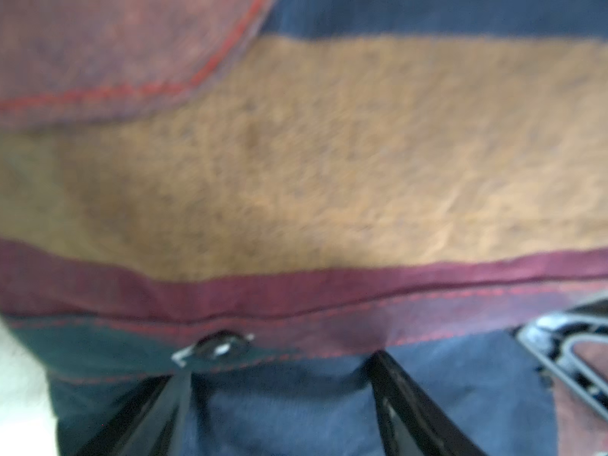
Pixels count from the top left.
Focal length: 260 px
<question>Tell me the distance from the viewpoint to the spot at pixel (390, 189).</question>
<answer>Approx. 55mm.</answer>
<question>Tell me the distance from the viewpoint to the spot at pixel (415, 262).</question>
<answer>Approx. 66mm.</answer>
<question>Tell me the distance from the viewpoint to the spot at pixel (29, 434).</question>
<answer>Approx. 82mm.</answer>
<question>Tell me the distance from the viewpoint to the spot at pixel (145, 378).</question>
<answer>Approx. 68mm.</answer>
<question>Tell me the distance from the viewpoint to the spot at pixel (13, 426).</question>
<answer>Approx. 79mm.</answer>
<question>Tell me the distance from the viewpoint to the spot at pixel (556, 16).</question>
<answer>Approx. 48mm.</answer>
<question>From where this photo was taken, how far away is the spot at pixel (567, 379)?</question>
<answer>Approx. 103mm.</answer>
